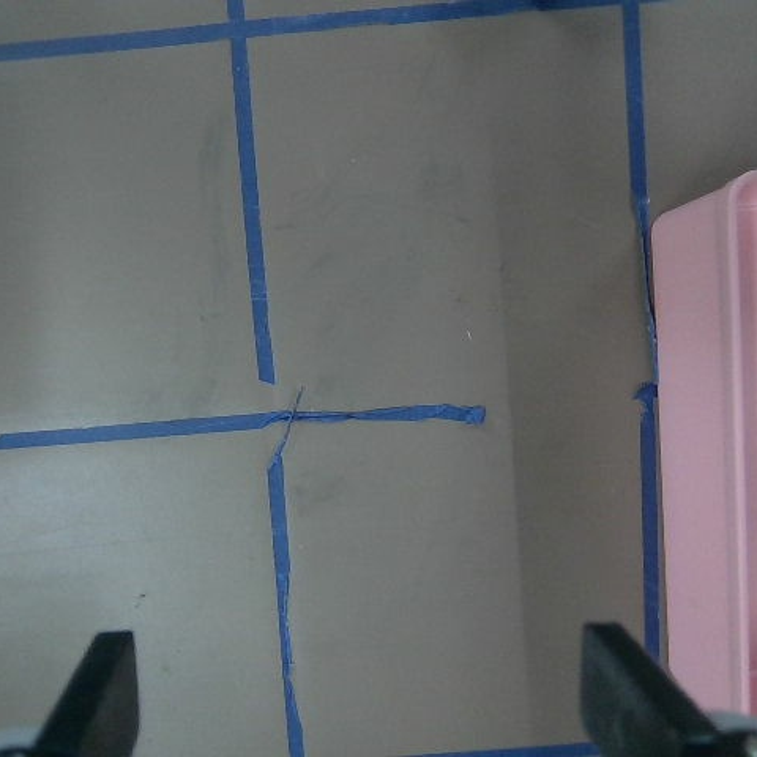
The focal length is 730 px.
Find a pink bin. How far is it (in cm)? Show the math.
Position in the image: (729, 245)
Edge pixels: (727, 186), (727, 708)
Span in the image = 708 - 186 = 522 px
Real span ≈ 27.8 cm
Depth = focal length × real span / span in the image = 730 × 27.8 / 522 = 38.9 cm
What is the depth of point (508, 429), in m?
0.463
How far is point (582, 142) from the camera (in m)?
0.444
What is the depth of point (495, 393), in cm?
46.1
